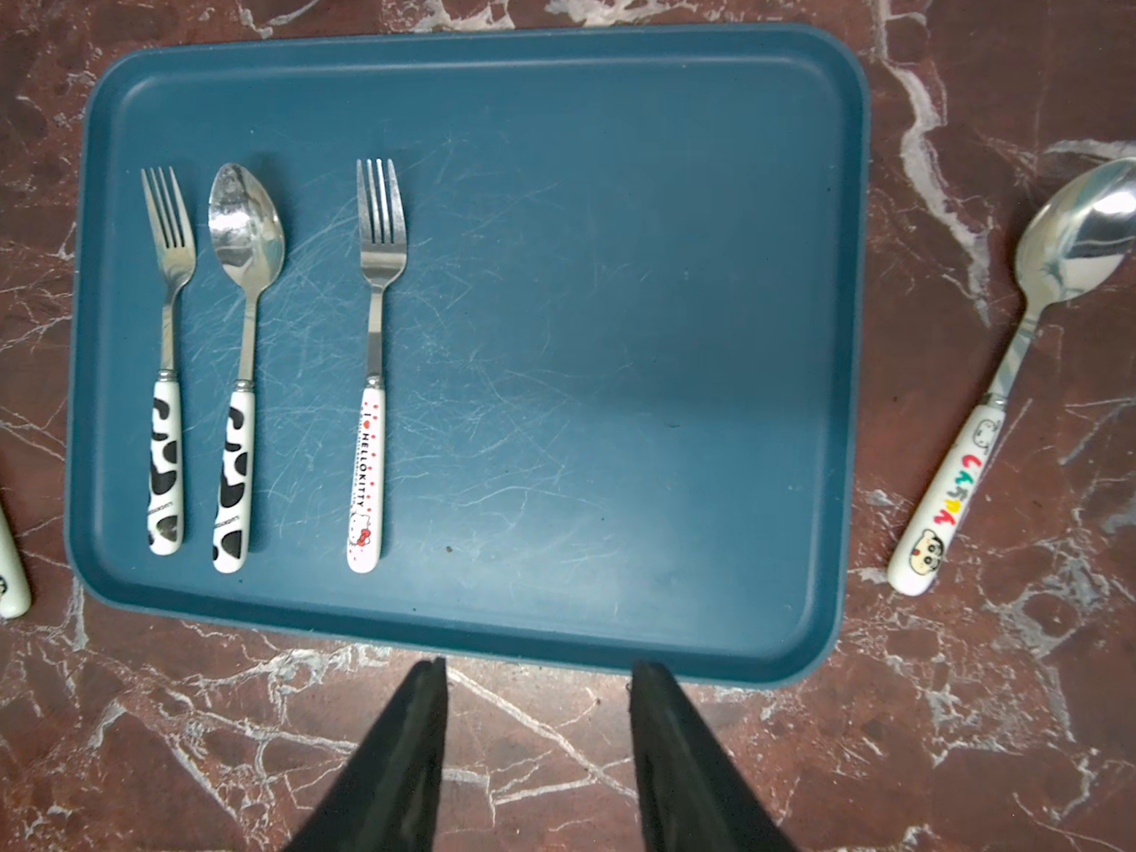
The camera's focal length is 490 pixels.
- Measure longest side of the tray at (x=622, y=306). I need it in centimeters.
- I make the tray at (x=622, y=306) about 38.5 centimeters.
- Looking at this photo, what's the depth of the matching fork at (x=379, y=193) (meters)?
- Roughly 0.240 meters from the viewpoint.
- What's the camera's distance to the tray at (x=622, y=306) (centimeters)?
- That's 22.8 centimeters.
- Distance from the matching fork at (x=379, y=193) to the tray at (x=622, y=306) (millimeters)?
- Close to 129 millimeters.
